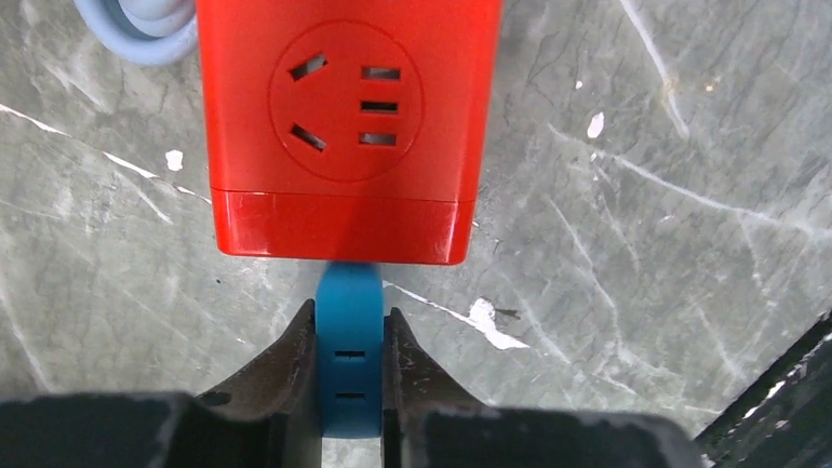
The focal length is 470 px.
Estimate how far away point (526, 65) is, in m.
0.148
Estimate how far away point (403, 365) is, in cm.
9.4
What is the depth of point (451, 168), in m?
0.100
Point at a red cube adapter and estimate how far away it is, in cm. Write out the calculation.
Position in the image: (347, 80)
Edges: (206, 130), (483, 130)
Apparent size = 483 - 206 = 277 px
Actual size ≈ 5.8 cm
Distance from the camera = focal length × actual size / apparent size = 470 × 5.8 / 277 = 9.8 cm
